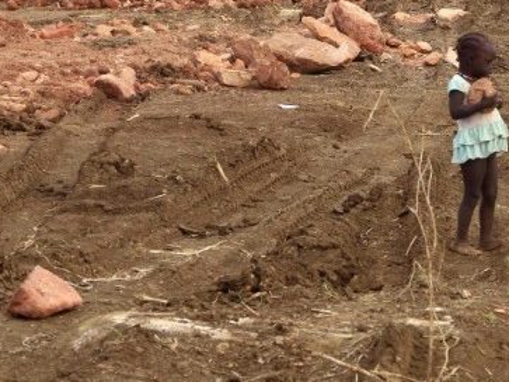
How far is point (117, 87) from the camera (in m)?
11.141
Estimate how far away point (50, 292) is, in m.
5.863
